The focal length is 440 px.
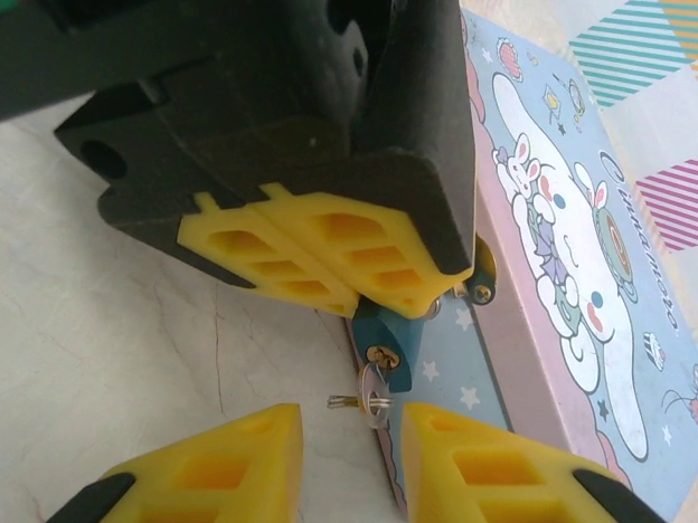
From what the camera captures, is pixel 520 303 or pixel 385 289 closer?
pixel 385 289

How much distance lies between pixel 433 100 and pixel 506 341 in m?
0.082

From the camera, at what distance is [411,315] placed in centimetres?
9.6

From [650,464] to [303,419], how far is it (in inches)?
4.26

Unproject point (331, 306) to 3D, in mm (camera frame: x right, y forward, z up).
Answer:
(-4, 101, -10)

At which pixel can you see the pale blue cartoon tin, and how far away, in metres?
[574,270], 0.141 metres

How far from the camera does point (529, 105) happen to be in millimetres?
160

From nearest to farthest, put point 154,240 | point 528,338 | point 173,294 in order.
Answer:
point 154,240, point 528,338, point 173,294

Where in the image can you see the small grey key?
(375,391)

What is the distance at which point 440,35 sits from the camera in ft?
0.205

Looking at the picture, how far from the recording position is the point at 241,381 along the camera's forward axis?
14.2cm

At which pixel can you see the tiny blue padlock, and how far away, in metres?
[392,335], 0.095 metres

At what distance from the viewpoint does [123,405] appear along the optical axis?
119 mm

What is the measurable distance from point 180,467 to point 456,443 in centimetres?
4.5

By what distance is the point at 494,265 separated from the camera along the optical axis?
11.5 centimetres

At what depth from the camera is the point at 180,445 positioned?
2.87 inches

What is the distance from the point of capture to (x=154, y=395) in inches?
4.92

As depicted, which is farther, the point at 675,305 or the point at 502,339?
the point at 675,305

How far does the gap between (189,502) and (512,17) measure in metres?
0.454

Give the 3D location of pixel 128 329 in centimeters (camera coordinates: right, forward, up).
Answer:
(-6.4, 12.6, -2.0)
